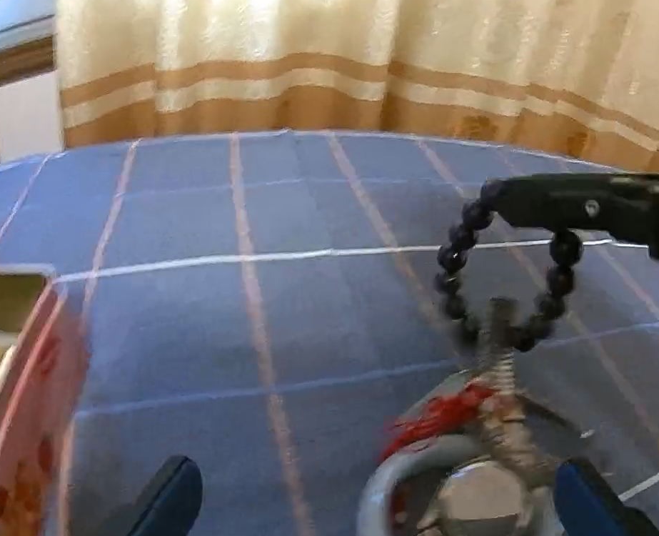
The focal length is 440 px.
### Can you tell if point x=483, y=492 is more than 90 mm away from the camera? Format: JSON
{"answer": true}

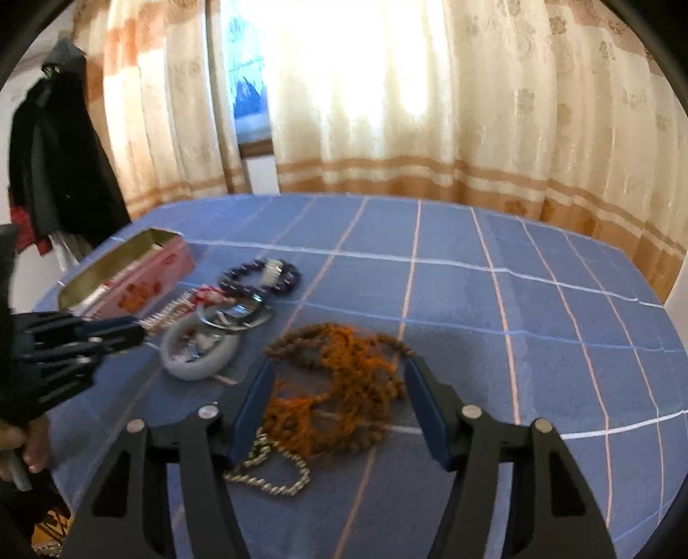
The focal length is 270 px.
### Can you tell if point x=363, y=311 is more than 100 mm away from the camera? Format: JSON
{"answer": true}

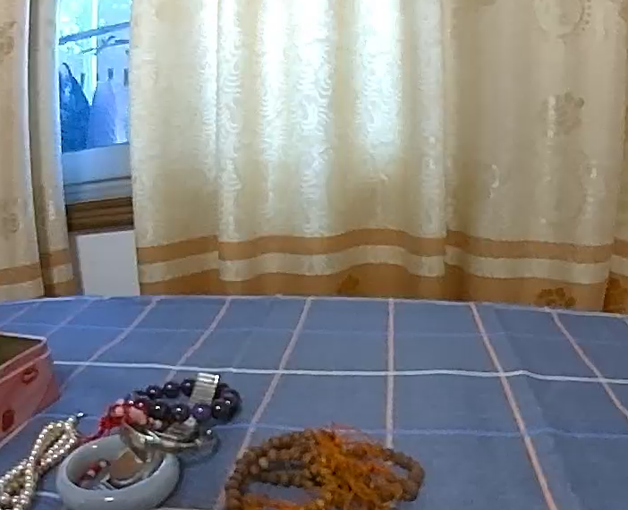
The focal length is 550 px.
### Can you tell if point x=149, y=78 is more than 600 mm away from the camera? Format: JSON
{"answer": true}

